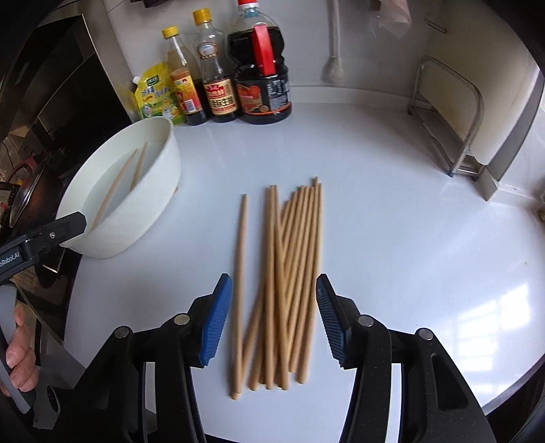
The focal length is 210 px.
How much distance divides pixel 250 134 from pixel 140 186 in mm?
227

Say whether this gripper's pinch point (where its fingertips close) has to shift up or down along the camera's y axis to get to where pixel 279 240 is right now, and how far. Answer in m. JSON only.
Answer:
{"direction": "up", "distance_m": 0.028}

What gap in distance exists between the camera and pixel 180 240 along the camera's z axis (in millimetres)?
257

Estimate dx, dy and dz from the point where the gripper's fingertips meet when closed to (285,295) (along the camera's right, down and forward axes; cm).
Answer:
(1.1, 2.7, 7.4)

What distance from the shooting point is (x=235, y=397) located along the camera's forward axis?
156mm

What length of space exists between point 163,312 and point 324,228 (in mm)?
216

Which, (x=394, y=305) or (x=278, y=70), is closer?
(x=394, y=305)

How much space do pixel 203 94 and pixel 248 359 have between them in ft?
1.538

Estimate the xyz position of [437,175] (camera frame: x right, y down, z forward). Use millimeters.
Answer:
(277, -96, 265)

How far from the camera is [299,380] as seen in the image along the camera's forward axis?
161mm

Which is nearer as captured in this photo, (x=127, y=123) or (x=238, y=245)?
(x=238, y=245)

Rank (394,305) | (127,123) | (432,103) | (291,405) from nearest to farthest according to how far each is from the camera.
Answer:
(291,405) < (394,305) < (432,103) < (127,123)

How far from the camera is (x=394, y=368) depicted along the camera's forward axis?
152 mm

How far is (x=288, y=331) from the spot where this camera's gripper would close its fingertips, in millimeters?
81

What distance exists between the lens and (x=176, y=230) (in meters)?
0.266

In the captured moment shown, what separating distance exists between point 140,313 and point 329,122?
1.439ft

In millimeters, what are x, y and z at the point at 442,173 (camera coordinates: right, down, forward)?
(291, -101, 265)

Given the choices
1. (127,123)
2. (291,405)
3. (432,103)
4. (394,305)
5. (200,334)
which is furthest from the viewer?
(127,123)

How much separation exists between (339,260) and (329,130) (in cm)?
24.7

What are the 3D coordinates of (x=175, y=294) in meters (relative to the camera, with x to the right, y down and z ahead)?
(-0.115, 0.074, 0.220)

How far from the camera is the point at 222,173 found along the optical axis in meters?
0.310

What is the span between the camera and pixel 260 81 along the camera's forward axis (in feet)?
0.946

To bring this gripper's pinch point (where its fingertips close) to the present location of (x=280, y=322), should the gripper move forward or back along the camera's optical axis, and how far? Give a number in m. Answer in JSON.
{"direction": "forward", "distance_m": 0.057}

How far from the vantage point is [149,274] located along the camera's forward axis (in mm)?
236

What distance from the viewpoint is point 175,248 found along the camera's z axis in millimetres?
251

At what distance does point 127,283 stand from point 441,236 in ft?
1.413

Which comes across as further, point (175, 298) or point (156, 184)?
point (156, 184)
